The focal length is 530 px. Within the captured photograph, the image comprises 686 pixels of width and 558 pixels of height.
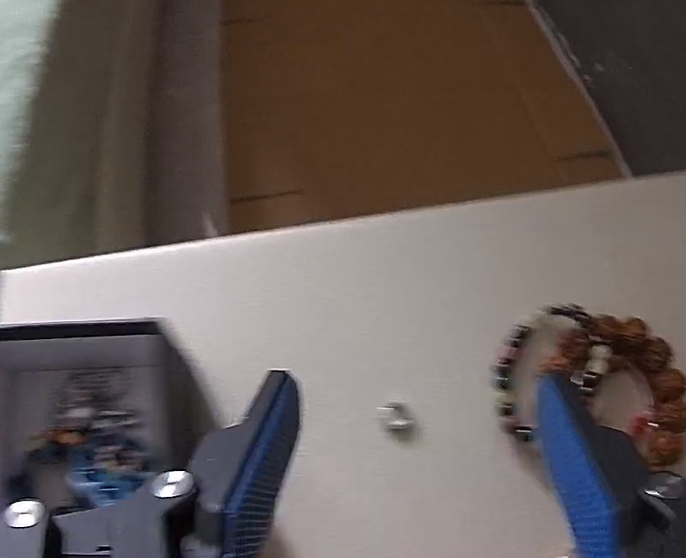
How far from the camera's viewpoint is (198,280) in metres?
0.262

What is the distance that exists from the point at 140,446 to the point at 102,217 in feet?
1.092

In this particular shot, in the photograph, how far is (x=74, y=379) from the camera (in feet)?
0.766

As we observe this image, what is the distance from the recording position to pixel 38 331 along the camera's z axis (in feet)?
0.632

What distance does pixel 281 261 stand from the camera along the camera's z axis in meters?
0.267

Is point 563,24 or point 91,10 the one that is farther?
point 563,24

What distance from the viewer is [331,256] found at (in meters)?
0.269

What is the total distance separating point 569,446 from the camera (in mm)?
92

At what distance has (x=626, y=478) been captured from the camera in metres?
0.076

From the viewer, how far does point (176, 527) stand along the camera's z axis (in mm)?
73

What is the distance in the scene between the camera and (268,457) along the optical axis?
92mm

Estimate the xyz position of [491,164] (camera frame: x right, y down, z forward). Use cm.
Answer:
(24.3, -18.8, 83.3)

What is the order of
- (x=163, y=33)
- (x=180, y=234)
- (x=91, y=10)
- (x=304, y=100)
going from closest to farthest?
(x=91, y=10) < (x=180, y=234) < (x=304, y=100) < (x=163, y=33)

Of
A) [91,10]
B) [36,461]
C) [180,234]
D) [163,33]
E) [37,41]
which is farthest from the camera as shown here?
[163,33]

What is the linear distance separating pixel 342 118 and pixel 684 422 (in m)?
0.758

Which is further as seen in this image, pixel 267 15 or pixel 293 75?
pixel 267 15

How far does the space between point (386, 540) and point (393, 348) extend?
90 mm

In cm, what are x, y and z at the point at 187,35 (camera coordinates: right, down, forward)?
(-32.6, -47.7, 95.6)

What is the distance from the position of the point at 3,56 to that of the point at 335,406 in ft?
1.240

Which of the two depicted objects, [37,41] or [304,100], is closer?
[37,41]

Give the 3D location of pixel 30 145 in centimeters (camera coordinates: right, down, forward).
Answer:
(-23.0, -9.0, 32.9)

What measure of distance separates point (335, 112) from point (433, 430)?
0.732m

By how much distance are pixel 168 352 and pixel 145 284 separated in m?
0.080
